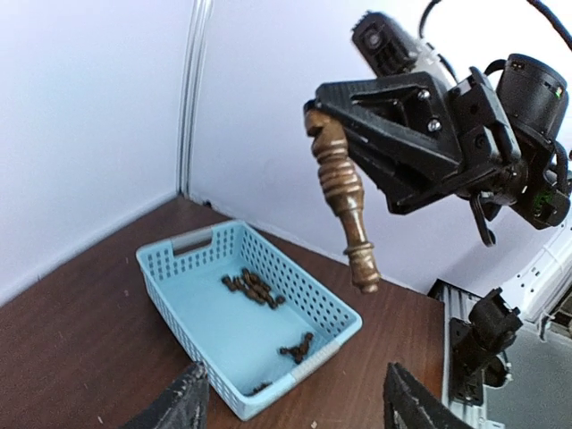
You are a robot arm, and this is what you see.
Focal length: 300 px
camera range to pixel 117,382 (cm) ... 31.3
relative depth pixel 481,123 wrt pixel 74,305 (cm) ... -25.4
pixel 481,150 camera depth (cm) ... 12.9
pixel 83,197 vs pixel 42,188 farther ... pixel 83,197
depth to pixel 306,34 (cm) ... 53.4
